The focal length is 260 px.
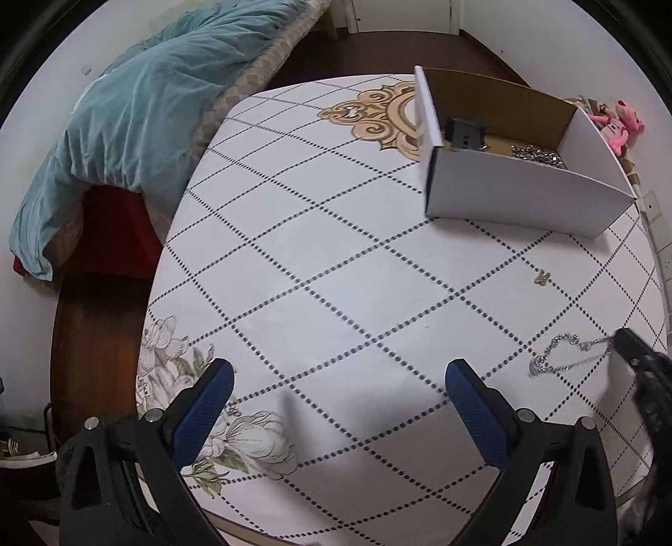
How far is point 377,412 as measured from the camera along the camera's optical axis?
0.474 feet

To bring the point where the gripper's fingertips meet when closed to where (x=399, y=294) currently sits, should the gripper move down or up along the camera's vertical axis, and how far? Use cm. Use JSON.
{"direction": "up", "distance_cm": 2.9}

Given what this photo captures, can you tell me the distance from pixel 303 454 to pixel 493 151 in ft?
0.988

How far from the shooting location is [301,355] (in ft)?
0.540

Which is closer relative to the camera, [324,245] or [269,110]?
[324,245]

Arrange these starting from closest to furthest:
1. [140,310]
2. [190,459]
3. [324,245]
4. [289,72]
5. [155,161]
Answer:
[190,459], [324,245], [155,161], [140,310], [289,72]

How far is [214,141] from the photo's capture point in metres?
0.270

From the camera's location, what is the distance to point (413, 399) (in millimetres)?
143

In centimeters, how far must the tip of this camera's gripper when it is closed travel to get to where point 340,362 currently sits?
3.2

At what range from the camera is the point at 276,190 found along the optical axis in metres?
0.216

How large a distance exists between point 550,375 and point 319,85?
41.3 cm

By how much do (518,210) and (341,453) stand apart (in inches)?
8.14

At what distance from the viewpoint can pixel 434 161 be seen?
126mm

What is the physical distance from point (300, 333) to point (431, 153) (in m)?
0.139

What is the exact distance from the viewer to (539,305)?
14.4cm

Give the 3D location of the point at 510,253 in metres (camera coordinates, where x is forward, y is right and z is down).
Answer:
(0.161, 0.129, -0.024)

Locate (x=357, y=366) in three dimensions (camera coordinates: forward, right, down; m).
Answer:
(0.156, 0.012, 0.051)

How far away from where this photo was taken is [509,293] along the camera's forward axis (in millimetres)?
152

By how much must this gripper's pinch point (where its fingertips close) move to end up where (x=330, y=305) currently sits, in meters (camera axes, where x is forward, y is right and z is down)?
(0.042, -0.005, -0.021)

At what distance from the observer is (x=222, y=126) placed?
281 millimetres

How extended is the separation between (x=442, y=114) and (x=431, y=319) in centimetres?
19.5

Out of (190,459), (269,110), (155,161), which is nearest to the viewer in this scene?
(190,459)

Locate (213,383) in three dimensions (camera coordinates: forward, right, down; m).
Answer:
(0.092, -0.051, 0.040)

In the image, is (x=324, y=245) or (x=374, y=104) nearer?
(x=324, y=245)

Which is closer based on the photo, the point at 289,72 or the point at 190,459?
the point at 190,459

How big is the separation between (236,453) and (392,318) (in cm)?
14.8

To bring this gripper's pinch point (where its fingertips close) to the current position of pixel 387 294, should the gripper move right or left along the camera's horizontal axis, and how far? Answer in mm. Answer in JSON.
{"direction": "right", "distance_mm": 33}
